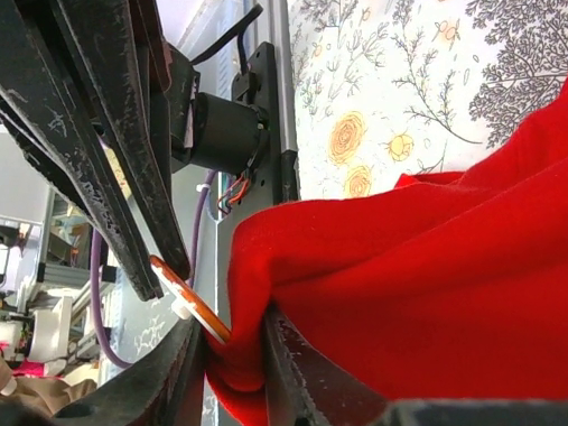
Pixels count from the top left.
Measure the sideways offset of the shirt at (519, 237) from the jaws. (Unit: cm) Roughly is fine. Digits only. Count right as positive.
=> 9
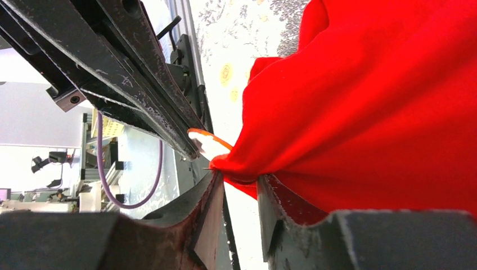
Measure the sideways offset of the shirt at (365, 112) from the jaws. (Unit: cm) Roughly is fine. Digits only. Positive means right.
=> 7
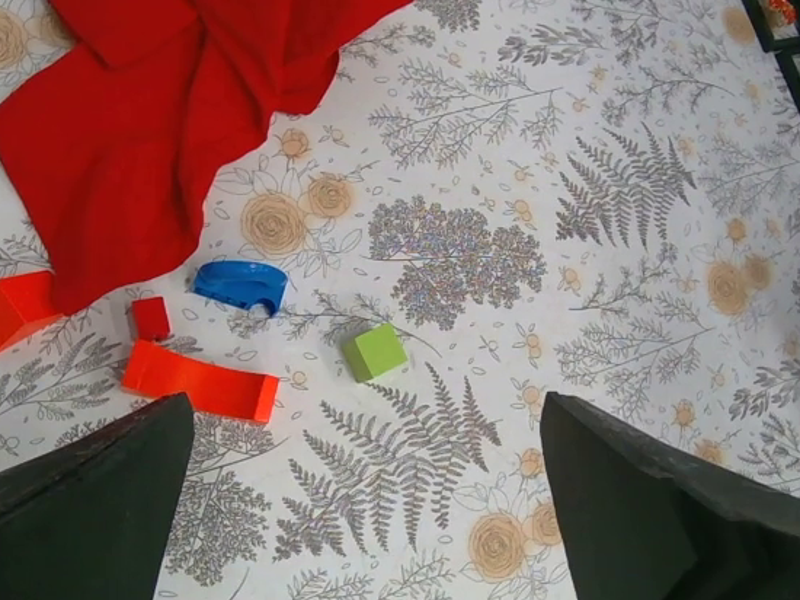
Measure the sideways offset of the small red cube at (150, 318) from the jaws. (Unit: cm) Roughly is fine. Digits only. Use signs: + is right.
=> -11
